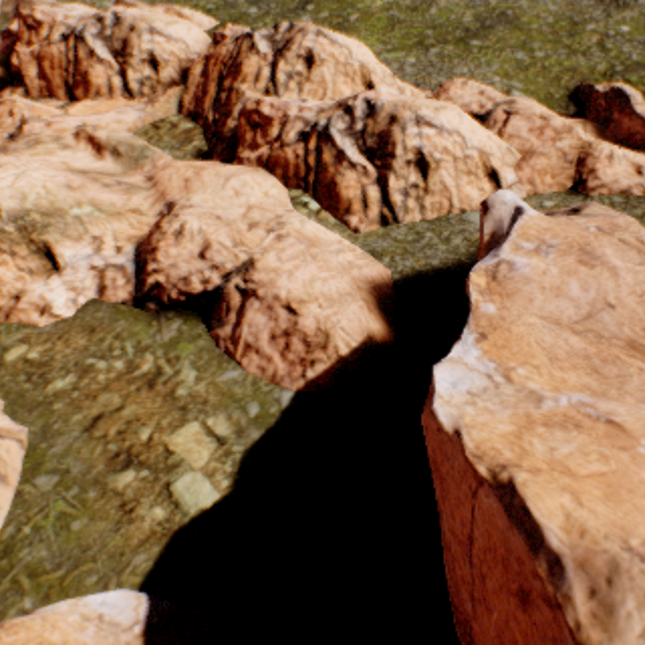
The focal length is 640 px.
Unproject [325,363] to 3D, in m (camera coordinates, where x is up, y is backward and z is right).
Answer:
(-1.69, -28.89, 0.34)

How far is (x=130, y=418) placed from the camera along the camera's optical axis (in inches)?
1165

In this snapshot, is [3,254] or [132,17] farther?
[132,17]

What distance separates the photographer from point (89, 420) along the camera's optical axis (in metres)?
29.8

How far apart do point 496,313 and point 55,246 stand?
25.6 metres

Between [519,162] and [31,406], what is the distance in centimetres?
3041

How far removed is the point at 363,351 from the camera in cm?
2886

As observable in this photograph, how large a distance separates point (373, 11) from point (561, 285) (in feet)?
182

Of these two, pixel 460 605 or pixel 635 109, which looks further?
pixel 635 109

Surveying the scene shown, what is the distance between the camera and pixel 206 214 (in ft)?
118

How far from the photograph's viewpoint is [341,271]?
33.3 m

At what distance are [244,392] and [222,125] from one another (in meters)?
27.0

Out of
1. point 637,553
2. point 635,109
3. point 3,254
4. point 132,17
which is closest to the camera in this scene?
point 637,553

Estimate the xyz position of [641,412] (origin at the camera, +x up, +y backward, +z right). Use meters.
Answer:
(-2.40, -16.46, 8.61)

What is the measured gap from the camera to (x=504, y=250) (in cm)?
2494

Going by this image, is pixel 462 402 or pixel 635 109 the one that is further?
pixel 635 109

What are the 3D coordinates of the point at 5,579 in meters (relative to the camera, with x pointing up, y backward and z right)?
(-8.38, -24.51, -10.24)

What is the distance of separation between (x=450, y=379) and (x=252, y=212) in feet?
71.5

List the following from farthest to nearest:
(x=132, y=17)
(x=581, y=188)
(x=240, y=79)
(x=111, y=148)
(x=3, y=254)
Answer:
(x=132, y=17), (x=240, y=79), (x=111, y=148), (x=581, y=188), (x=3, y=254)

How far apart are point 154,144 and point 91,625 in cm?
3789

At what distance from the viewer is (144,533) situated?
81.8 ft

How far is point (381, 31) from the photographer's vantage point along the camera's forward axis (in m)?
64.4

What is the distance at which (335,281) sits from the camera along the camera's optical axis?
32.3 metres
